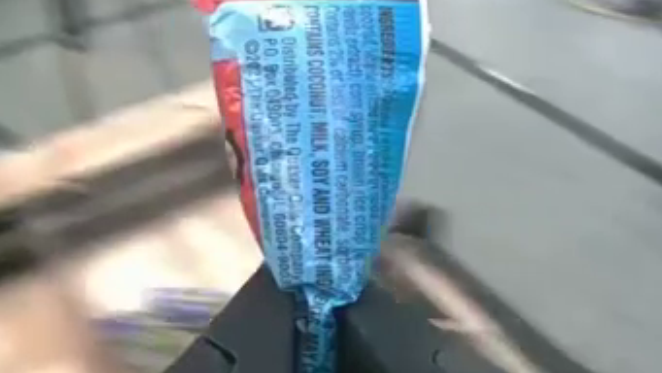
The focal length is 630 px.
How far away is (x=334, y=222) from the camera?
0.088 meters

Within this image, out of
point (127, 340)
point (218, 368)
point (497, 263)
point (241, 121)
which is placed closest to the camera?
point (218, 368)

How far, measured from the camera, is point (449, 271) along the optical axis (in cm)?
49.2

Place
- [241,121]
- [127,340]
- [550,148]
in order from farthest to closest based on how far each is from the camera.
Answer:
1. [550,148]
2. [127,340]
3. [241,121]

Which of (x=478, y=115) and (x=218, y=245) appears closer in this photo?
(x=218, y=245)

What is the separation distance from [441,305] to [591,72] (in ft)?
6.565

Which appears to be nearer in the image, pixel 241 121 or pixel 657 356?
pixel 241 121

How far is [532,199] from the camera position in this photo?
5.870 feet

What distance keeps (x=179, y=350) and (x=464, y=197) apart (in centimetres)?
143.3

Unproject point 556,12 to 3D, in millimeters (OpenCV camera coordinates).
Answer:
(862, -678, 2575)

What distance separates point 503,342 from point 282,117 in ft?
1.338

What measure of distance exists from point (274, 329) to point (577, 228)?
175.4cm

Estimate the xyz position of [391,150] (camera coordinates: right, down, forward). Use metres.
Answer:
(0.008, -0.005, 0.089)

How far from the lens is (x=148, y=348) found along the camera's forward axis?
44.3cm

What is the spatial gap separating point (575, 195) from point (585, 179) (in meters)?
0.079

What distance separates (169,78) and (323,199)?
2.013m

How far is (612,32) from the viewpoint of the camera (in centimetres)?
245.7

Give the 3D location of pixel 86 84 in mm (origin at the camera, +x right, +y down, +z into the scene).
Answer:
(-795, -331, 1953)

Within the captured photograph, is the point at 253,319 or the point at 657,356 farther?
the point at 657,356

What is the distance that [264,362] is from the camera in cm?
6.9

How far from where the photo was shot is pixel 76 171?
567 millimetres

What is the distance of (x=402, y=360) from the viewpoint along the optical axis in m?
0.071

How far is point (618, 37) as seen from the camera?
95.80 inches
